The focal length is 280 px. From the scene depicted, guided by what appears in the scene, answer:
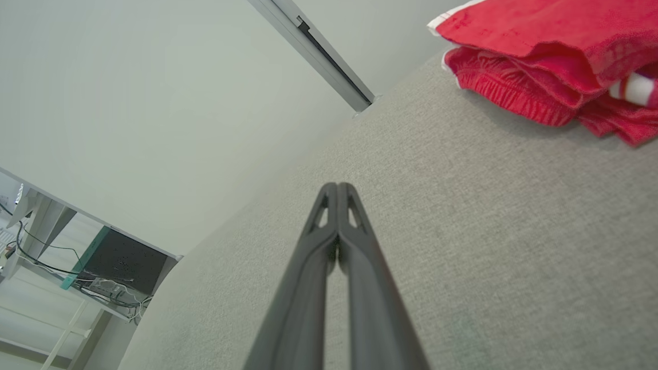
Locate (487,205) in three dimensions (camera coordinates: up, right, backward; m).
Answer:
(-0.013, 0.103, -0.177)

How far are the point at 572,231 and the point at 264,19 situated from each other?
650 mm

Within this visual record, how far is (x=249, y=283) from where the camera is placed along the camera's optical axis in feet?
1.105

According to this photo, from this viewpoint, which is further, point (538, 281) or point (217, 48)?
point (217, 48)

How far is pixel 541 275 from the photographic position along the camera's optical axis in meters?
0.138

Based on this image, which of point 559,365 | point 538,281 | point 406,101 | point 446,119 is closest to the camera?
point 559,365

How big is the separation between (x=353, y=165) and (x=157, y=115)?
675 millimetres

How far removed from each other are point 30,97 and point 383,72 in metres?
0.939

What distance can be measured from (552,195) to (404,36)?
1.829 ft

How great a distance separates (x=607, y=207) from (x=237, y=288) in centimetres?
35.4

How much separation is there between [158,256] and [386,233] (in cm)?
245.5

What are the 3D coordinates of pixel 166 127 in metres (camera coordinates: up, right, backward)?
(0.160, -0.450, -0.781)

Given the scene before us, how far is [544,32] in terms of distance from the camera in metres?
0.145

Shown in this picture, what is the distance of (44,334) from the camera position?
2.298 metres

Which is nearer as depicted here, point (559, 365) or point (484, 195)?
point (559, 365)

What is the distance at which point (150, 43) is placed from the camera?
0.634 metres

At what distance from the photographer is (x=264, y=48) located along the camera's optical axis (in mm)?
630

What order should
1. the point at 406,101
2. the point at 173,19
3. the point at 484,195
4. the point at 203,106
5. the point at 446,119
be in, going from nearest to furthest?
the point at 484,195, the point at 446,119, the point at 406,101, the point at 173,19, the point at 203,106

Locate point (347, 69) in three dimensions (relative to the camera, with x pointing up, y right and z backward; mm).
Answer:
(276, 45, -653)

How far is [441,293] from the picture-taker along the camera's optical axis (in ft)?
0.554

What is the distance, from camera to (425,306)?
6.76 inches

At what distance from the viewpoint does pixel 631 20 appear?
119 millimetres

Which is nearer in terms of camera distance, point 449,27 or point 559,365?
point 559,365
